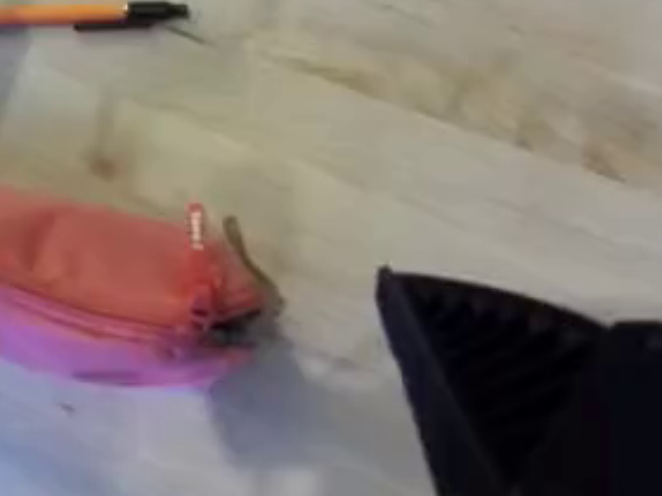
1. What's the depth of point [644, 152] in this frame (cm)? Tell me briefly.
Along the camera's viewing axis, point [644, 152] is 44.9 centimetres out.
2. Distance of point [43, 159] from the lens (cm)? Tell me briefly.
Point [43, 159] appears at a camera distance of 45.8 centimetres.
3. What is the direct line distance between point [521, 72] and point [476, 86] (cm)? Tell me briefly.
distance from point [521, 72] to point [476, 86] is roughly 2.3 centimetres
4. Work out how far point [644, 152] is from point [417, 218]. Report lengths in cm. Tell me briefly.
The distance of point [644, 152] from point [417, 218] is about 11.1 centimetres.
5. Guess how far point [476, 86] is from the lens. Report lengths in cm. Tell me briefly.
From the viewpoint of this photo, point [476, 86] is 45.5 centimetres away.
